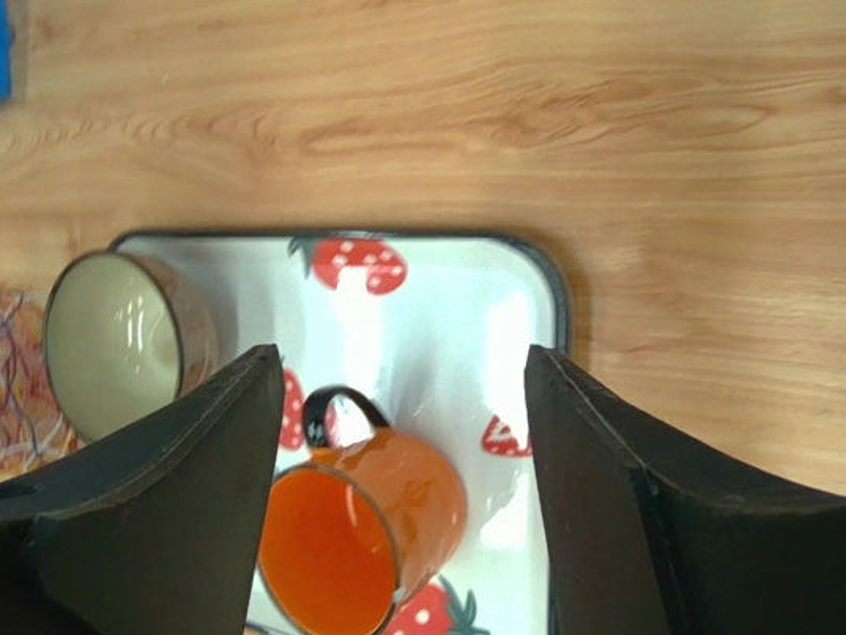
Q1. State which side of the image the orange mug should be moved toward to align with the gripper.
A1. right

Q2. Does the orange mug need to move down or up in the image so that it reaches the strawberry-print tray at [400, 314]?
A2. up

